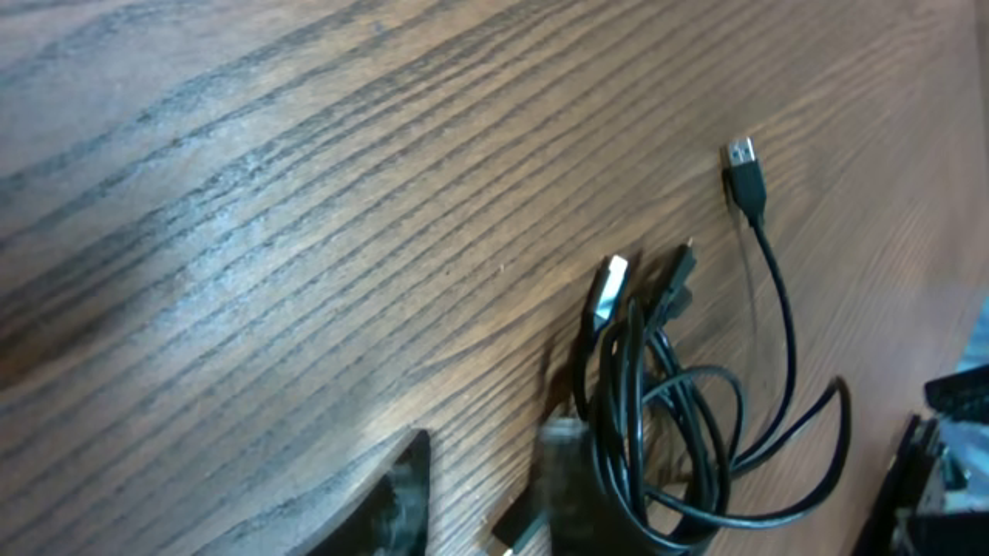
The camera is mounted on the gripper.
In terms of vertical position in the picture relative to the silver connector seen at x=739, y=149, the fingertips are further down.
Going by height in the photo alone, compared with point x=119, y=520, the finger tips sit higher.
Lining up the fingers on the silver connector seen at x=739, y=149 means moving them 14 centimeters right and 1 centimeter up.
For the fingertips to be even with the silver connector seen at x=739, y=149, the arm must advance 21 centimeters.
